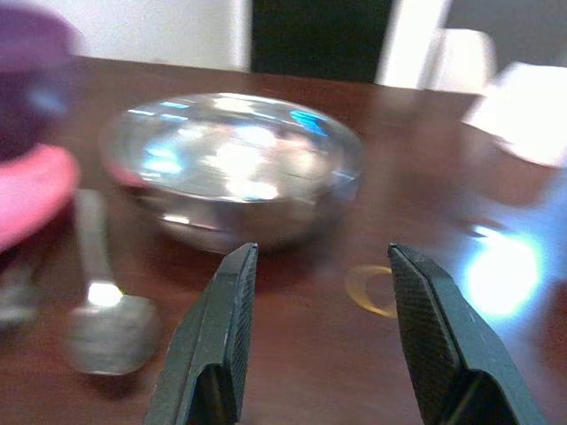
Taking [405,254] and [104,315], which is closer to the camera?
[405,254]

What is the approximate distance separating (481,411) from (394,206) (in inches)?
11.64

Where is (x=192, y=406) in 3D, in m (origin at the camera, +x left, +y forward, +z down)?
(0.015, 0.060, 0.034)

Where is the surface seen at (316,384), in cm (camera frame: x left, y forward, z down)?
(-1.9, 19.2, 9.6)

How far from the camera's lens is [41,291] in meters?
0.226

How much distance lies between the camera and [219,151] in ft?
1.011

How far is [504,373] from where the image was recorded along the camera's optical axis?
0.063 meters

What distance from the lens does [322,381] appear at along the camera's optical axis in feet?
0.636

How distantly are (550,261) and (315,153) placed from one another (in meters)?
0.220

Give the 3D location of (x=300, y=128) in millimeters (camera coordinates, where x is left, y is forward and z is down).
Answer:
(-17, 325, -71)

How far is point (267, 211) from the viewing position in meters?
0.219

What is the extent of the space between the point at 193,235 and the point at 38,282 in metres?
0.104

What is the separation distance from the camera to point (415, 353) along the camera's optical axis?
0.085m

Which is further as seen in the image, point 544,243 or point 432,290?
point 544,243

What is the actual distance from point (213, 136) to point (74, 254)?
0.143 m

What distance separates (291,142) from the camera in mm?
322

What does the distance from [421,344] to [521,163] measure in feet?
1.600

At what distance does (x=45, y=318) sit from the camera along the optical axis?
211 mm

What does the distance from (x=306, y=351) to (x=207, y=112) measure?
218 millimetres

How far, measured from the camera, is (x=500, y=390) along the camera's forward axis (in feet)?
0.200

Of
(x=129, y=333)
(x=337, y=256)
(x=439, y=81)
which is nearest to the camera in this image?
(x=129, y=333)

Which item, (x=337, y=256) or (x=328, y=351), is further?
(x=337, y=256)

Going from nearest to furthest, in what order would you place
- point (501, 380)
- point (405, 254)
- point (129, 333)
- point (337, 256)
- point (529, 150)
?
point (501, 380), point (405, 254), point (129, 333), point (337, 256), point (529, 150)
